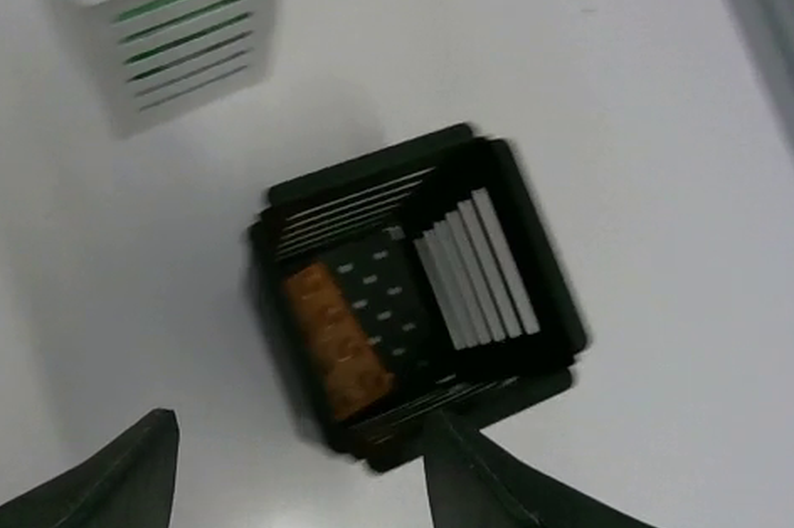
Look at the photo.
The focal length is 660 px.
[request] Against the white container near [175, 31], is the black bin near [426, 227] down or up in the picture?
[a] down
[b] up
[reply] a
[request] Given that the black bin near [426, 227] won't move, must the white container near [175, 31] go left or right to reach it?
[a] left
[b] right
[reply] b
